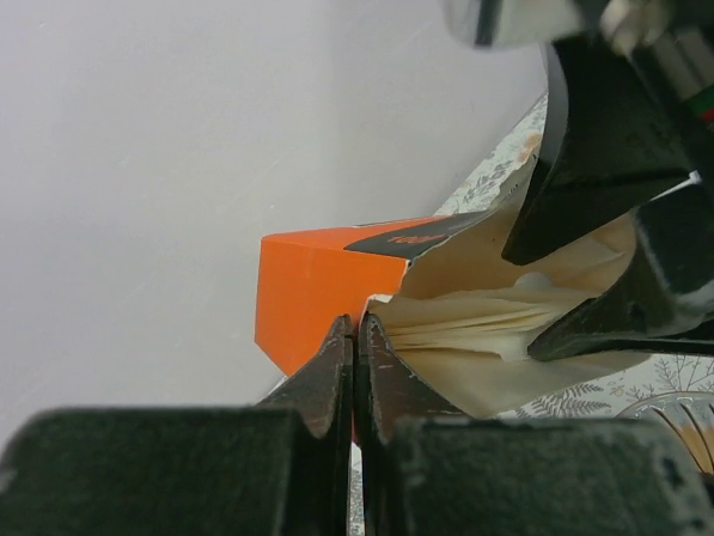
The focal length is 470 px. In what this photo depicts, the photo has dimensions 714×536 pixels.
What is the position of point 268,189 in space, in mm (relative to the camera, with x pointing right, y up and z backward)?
(-108, 96, -575)

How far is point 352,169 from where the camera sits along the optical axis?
0.643m

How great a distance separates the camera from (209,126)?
0.512 meters

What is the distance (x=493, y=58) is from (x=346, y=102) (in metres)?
0.305

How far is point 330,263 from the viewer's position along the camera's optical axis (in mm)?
173

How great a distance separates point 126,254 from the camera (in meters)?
0.495

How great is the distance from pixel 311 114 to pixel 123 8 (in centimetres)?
22.4

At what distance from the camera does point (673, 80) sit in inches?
3.51

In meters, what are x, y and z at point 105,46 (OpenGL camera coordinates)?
(-0.234, 0.207, -0.435)

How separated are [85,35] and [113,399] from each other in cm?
37.3

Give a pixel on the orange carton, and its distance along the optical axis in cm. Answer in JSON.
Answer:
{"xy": [310, 292], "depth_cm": 18.8}

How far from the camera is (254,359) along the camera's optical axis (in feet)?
2.057

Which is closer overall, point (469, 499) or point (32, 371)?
point (469, 499)

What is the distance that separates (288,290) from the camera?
0.209 metres

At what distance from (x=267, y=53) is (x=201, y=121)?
0.110 meters

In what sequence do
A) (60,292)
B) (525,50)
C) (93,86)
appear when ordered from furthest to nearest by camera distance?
(525,50)
(60,292)
(93,86)

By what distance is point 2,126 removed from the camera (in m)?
0.406

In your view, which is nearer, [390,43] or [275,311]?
[275,311]
